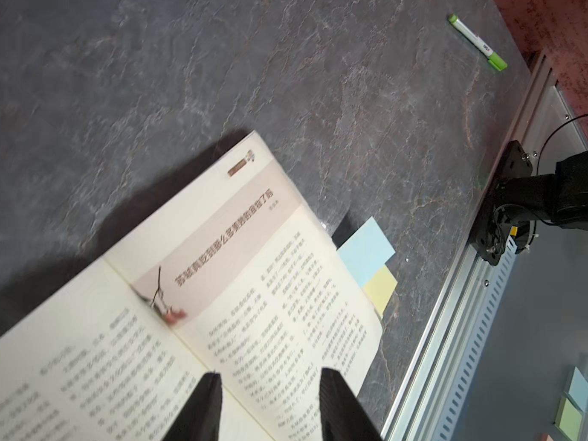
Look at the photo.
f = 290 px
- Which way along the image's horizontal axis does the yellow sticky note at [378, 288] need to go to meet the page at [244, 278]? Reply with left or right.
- left
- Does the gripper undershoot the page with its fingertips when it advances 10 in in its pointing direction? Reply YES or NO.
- NO
